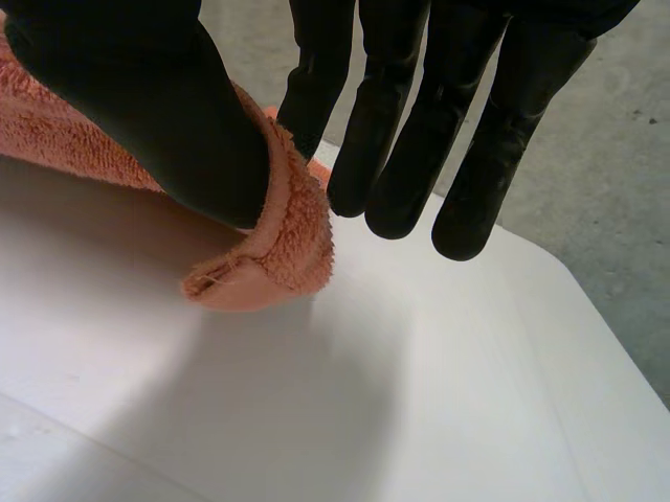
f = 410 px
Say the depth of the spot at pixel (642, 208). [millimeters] Maybe 564 mm.
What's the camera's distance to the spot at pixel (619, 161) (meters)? The depth is 0.549 m.
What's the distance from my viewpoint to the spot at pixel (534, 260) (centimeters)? Around 50.0 cm.
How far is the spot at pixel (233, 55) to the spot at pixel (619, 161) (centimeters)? Just about 56.0 cm.
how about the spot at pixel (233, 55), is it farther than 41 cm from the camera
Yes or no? yes
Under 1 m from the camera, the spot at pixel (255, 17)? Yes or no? yes
